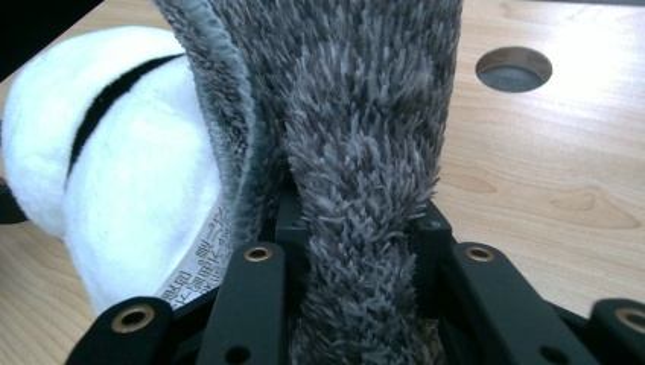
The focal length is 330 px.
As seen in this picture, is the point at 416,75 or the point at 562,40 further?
the point at 562,40

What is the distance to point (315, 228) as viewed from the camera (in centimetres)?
7.8

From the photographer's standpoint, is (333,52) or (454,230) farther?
(454,230)

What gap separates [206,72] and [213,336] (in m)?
0.069

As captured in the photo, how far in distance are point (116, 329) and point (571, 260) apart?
19.6cm

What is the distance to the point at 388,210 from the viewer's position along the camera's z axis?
0.075 meters

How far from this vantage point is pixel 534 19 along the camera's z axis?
0.263 m

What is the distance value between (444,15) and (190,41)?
0.063 metres

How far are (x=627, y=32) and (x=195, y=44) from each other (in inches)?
11.76

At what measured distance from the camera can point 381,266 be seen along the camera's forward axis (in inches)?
2.96

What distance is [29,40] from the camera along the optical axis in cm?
45.0

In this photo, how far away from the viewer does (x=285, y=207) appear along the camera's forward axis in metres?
0.086

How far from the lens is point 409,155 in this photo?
75 millimetres

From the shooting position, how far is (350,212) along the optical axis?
0.247 ft

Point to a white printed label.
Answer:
(198, 266)

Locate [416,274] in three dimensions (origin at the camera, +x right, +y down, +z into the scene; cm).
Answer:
(2.2, 2.2, 7.7)

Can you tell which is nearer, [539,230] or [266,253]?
[266,253]

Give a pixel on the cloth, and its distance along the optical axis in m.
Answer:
[365, 152], 0.074 m

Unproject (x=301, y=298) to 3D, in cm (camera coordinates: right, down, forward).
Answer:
(-0.5, 2.8, 8.1)
